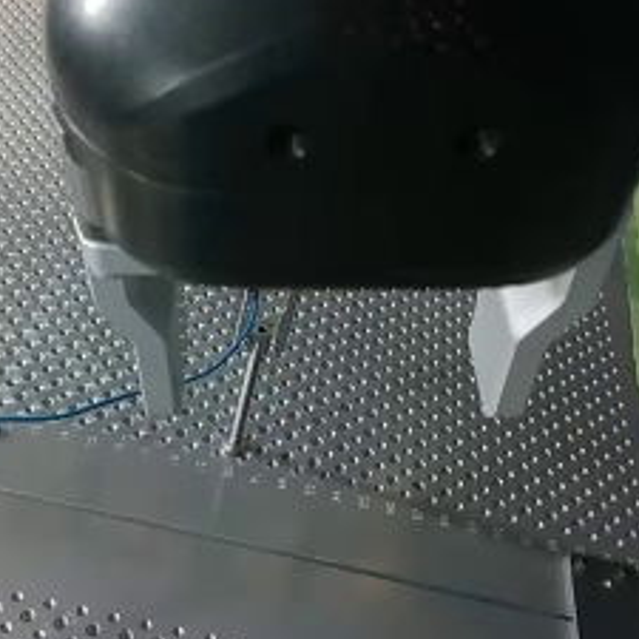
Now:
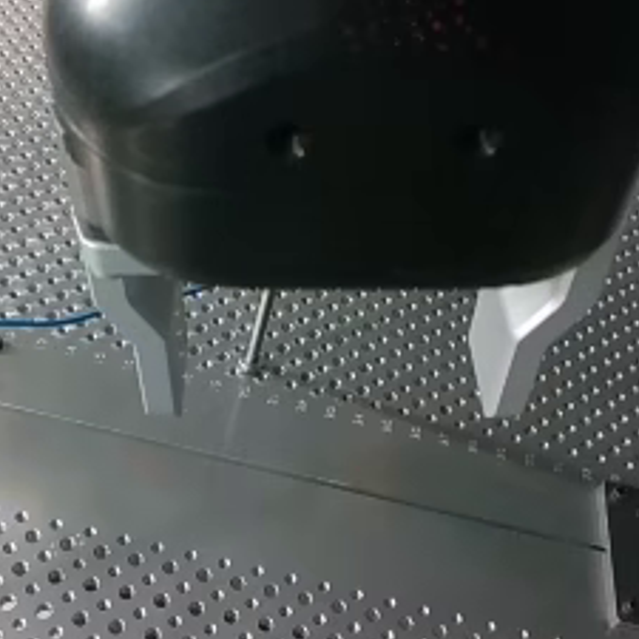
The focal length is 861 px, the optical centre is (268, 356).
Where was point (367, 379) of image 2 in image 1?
[344, 457]
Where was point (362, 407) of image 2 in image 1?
[339, 484]
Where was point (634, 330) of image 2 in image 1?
[595, 407]
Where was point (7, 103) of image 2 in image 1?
[5, 202]
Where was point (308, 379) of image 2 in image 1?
[288, 458]
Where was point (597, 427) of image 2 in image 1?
[562, 500]
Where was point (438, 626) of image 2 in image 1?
out of view
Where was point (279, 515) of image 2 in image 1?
[262, 591]
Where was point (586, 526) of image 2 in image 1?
[553, 597]
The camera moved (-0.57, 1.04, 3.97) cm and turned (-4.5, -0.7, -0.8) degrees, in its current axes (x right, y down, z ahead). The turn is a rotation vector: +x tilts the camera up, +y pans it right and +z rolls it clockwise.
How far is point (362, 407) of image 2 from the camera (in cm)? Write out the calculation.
Match in image 1: (339, 484)
Lens distortion: small
With the camera's turn undone = (339, 484) rotated by (4.5, 0.7, 0.8) degrees = (348, 417)
Disparity in x = 348 - 362 = -14 px
Pixels from centre = 348 - 268 = 80 px
Depth = (focal length * move right - pixels from centre * move ahead) / disparity = (861 * (-0.57) - 80 * 3.97) / (-14) = (-490.77 - 317.6) / (-14) = -808.37 / (-14) = 57.7 cm
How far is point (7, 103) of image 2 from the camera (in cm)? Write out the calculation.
Match in image 1: (5, 202)
Lens distortion: small
With the camera's turn undone = (5, 202) rotated by (4.5, 0.7, 0.8) degrees = (15, 128)
Disparity in y = 128 - 103 = 25 px
Pixels from centre = 128 - 356 = -228 px
Depth = (focal length * move down - pixels from centre * move ahead) / disparity = (861 * 1.04 - (-228) * 3.97) / 25 = (895.44 - (-905.16)) / 25 = 1800.6 / 25 = 72.0 cm
